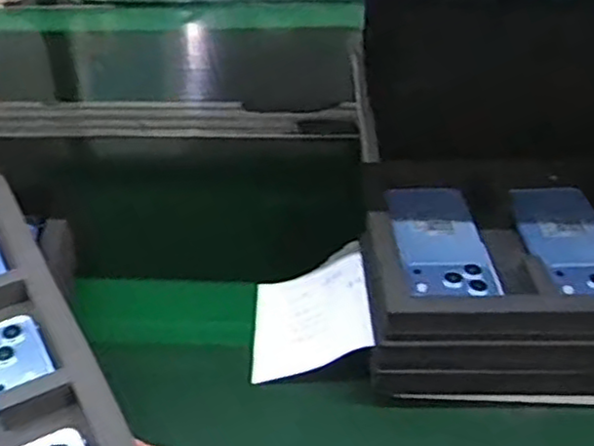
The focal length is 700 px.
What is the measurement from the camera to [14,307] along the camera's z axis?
1.616 feet

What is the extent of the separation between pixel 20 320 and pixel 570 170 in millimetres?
492

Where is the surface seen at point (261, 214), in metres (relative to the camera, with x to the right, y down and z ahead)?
(-0.049, -0.011, 0.969)

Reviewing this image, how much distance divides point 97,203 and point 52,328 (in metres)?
0.59

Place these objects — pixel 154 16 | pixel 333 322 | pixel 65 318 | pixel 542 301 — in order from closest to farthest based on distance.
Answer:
pixel 65 318
pixel 542 301
pixel 333 322
pixel 154 16

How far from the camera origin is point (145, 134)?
99.1 cm

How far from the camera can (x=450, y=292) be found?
1.853ft

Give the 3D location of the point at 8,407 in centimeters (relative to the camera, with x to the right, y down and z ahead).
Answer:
(-18.2, 11.6, 42.1)

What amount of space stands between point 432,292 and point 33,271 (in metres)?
0.31

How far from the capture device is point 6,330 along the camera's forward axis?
1.549 ft

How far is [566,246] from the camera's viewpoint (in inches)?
23.30

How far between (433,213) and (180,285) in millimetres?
279

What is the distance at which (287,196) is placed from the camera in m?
0.94

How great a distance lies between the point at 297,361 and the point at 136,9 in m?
0.88

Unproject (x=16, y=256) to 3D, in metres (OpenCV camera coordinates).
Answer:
(-0.216, 0.025, 0.524)

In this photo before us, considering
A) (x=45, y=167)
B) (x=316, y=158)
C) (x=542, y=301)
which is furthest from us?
(x=45, y=167)

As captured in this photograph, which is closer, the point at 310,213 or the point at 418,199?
the point at 418,199

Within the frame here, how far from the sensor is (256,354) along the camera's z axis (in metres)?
0.65

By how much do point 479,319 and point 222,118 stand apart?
549 millimetres

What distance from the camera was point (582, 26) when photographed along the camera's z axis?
2.083 feet

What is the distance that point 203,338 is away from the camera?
66.3cm

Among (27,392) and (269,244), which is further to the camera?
(269,244)

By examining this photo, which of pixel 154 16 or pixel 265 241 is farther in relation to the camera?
pixel 154 16
